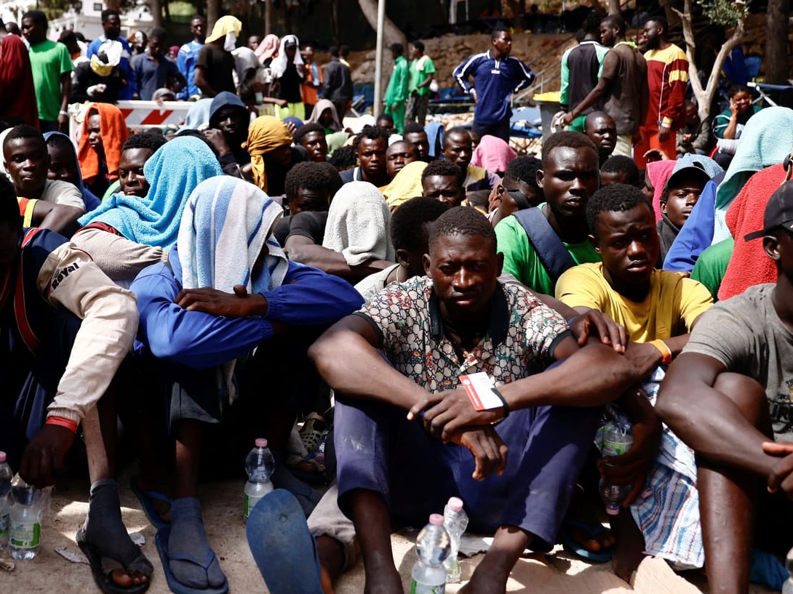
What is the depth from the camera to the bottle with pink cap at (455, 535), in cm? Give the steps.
Edges: (454, 496), (456, 583)
Real span across the line of sight ≈ 29.8 cm
Span in pixels = √((456 - 454)² + (583 - 496)²) = 87 px
Focal length ≈ 950 px
Distance from the camera = focal length × real span / span in pixels = 950 × 29.8 / 87 = 325.4 cm
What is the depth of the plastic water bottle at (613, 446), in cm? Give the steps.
Edges: (607, 422), (617, 514)
Real span across the line of sight ≈ 33.7 cm
Span in pixels = √((617 - 607)² + (514 - 422)²) = 93 px
Distance from the camera = focal length × real span / span in pixels = 950 × 33.7 / 93 = 344.2 cm
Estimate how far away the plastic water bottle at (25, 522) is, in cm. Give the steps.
Edges: (30, 485), (17, 559)
Real span across the line of sight ≈ 26.9 cm
Span in pixels = √((30 - 17)² + (559 - 485)²) = 75 px
Distance from the camera = focal length × real span / span in pixels = 950 × 26.9 / 75 = 340.7 cm
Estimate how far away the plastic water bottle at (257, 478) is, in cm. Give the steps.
Edges: (263, 438), (246, 519)
Real span across the line of sight ≈ 33.0 cm
Span in pixels = √((263 - 246)² + (519 - 438)²) = 83 px
Distance from the camera = focal length × real span / span in pixels = 950 × 33.0 / 83 = 377.7 cm
